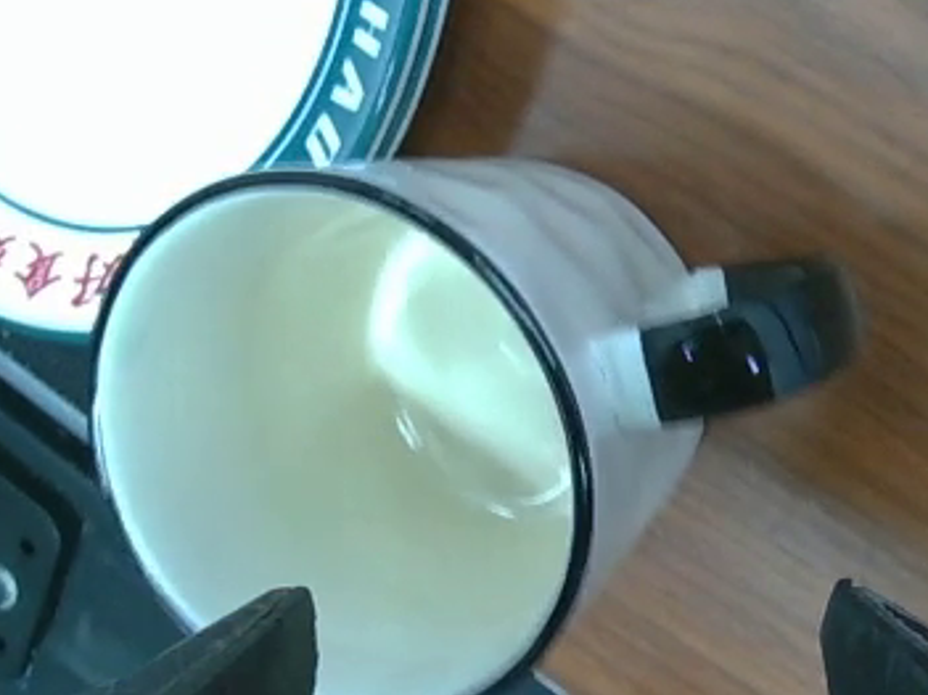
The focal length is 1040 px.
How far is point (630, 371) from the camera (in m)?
0.14
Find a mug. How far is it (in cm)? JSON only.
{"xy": [411, 389], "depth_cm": 23.0}
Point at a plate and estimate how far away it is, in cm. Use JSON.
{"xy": [17, 38], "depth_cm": 24.4}
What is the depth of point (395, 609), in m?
0.19
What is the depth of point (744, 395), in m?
0.14
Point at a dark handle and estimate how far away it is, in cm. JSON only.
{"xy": [786, 329], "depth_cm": 13.8}
